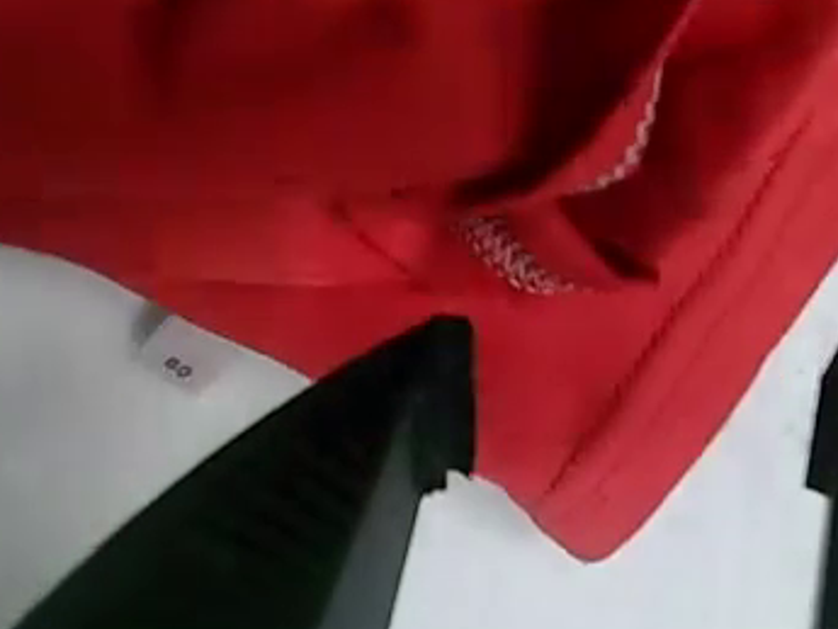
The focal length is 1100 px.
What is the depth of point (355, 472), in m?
0.105
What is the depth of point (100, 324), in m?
0.187
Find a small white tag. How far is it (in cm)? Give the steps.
Position in the image: (185, 355)
Edge pixels: (149, 336), (223, 373)
Size in the image = sqrt((223 - 149)^2 + (373 - 336)^2) = 83 px
True size: about 1.4 cm
Distance from the camera = focal length * true size / size in the image = 1100 * 1.4 / 83 = 18.6 cm
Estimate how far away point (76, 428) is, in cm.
18.8
